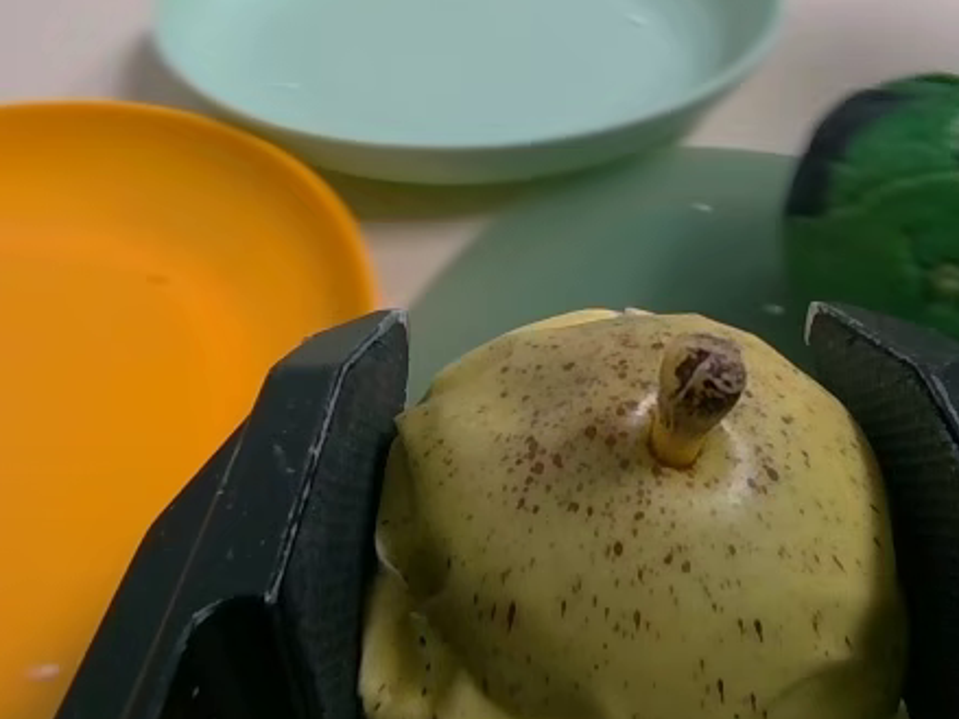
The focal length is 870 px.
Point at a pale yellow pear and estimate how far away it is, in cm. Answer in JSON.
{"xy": [641, 586], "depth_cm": 6.5}
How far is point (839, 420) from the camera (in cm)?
8.1
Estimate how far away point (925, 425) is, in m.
0.074
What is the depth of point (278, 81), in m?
0.258
